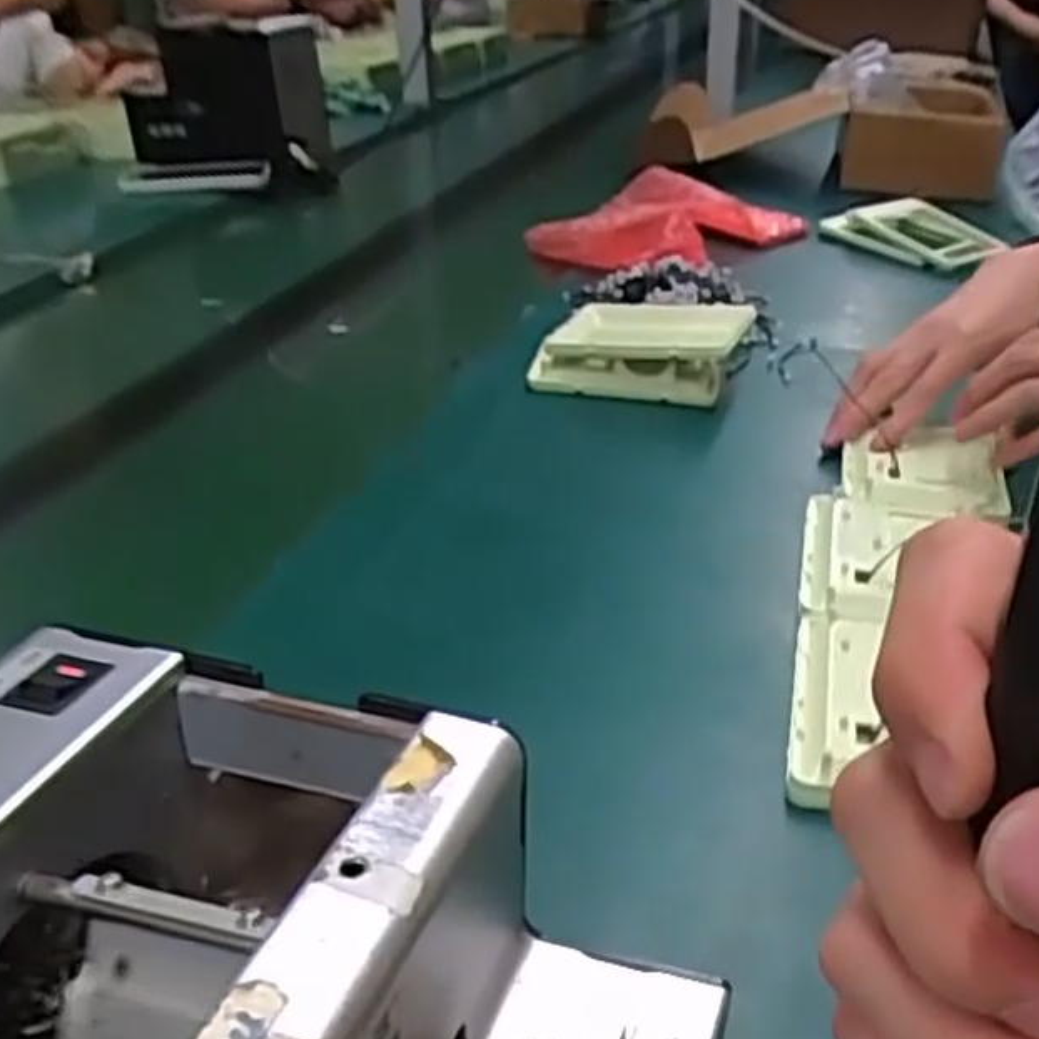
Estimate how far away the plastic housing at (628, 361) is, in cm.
85.7
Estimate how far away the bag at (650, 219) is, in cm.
117.4
